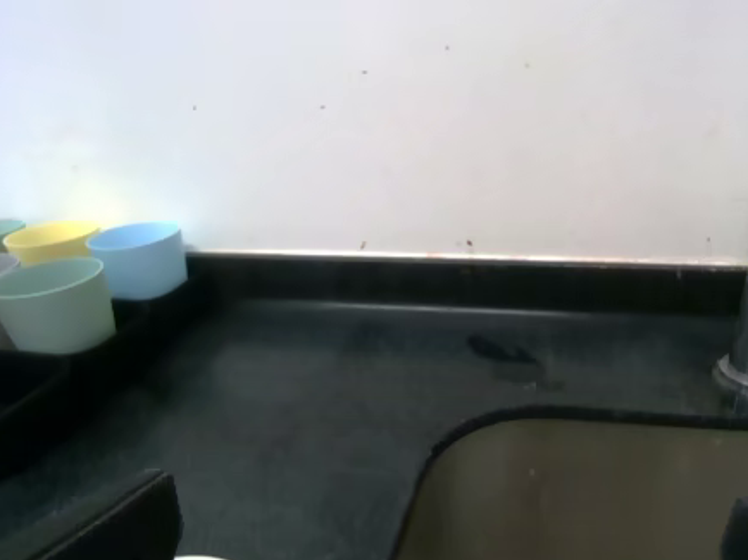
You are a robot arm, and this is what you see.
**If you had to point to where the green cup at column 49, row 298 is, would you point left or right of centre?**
Left

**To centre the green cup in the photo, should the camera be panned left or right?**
Left

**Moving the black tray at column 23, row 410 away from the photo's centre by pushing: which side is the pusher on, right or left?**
Right

